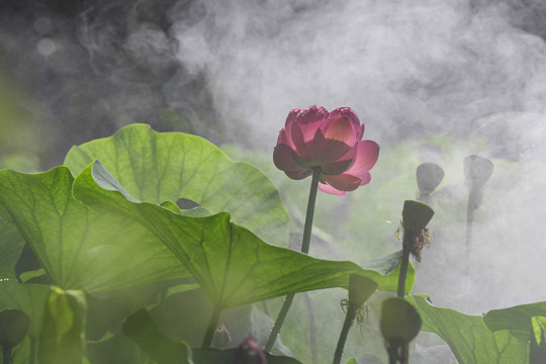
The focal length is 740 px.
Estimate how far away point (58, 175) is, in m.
1.157
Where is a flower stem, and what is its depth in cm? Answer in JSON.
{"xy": [304, 250], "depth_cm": 122.9}
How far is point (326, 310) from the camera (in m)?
1.761
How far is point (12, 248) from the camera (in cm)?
134.7
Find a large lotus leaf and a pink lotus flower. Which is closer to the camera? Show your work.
Large lotus leaf: at (225, 250), depth ~ 109.9 cm
Pink lotus flower: at (326, 149), depth ~ 132.4 cm
Compare the depths: 109.9 < 132.4
Closer: large lotus leaf
